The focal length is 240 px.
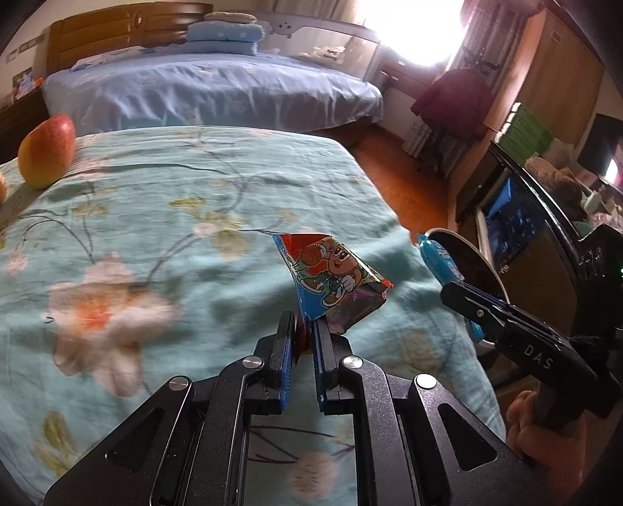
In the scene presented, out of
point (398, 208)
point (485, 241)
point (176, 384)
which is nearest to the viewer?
point (176, 384)

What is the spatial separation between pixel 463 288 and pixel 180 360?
191 millimetres

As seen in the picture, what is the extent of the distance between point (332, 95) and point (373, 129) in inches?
64.41

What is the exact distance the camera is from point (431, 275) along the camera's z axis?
217 mm

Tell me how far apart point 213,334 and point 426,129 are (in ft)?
8.103

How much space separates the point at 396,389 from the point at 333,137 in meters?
1.295

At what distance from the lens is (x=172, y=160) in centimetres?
23.4

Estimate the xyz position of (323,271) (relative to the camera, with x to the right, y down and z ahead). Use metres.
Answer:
(0.012, 0.008, 0.117)

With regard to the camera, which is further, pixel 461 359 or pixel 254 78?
pixel 254 78

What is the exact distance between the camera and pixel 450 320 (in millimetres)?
186

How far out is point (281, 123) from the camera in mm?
680

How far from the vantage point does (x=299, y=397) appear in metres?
0.123

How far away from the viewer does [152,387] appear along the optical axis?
102mm

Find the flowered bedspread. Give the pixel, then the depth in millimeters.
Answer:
[116,311], 121 millimeters

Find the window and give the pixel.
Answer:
[412,30]

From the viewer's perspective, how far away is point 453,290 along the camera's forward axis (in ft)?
0.484

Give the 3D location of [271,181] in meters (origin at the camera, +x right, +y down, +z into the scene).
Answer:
(-0.030, -0.080, 0.251)

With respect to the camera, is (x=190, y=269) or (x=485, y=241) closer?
(x=190, y=269)

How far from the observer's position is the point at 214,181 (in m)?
0.228
